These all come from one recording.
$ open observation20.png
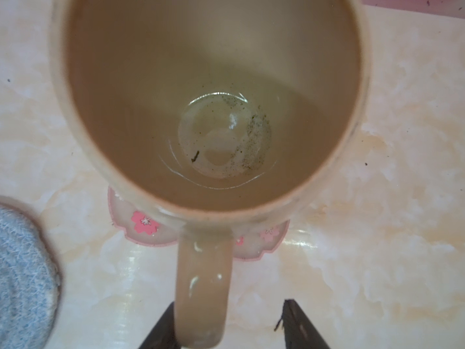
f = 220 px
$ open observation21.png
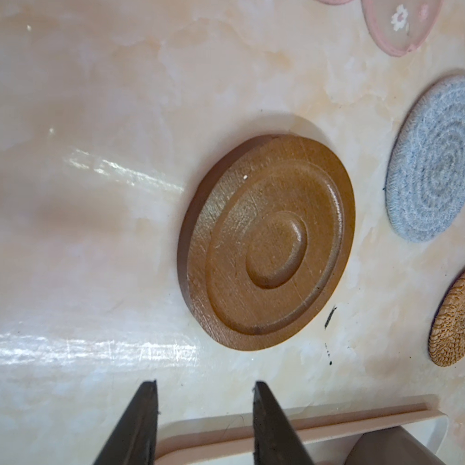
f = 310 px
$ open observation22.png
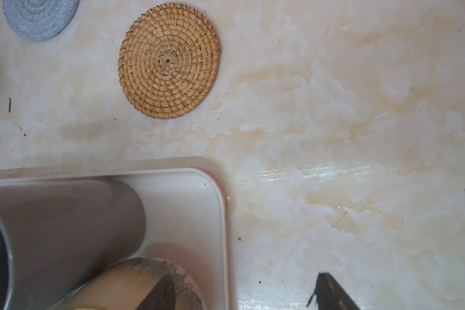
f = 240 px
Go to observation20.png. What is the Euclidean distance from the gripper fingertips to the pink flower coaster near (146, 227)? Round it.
Something like 8 centimeters.
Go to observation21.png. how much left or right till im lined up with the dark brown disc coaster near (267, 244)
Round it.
Close to 3 centimeters to the right.
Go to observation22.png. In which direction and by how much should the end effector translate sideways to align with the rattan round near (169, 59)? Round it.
It's 7 centimeters to the left.
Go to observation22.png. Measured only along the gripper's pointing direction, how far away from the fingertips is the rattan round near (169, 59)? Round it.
I'd say 19 centimeters.
